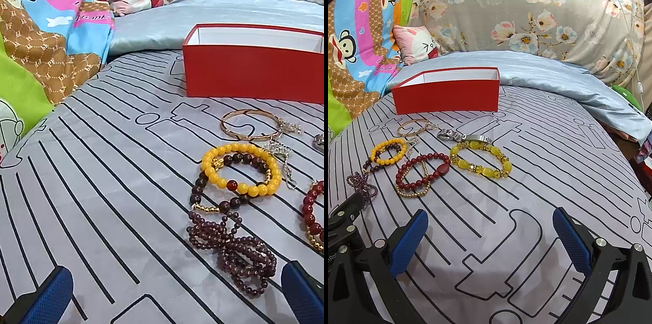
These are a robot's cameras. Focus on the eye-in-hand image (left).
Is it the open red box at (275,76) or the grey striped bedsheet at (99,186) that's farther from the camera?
The open red box
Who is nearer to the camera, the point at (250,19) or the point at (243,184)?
The point at (243,184)
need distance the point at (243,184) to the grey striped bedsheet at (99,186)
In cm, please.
11.0 cm
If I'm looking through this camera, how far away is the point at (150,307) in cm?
12.1 cm
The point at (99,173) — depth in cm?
21.4 cm
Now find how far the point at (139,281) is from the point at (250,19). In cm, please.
68.9 cm
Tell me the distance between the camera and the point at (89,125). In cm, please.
27.9 cm
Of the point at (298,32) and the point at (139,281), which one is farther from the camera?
The point at (298,32)
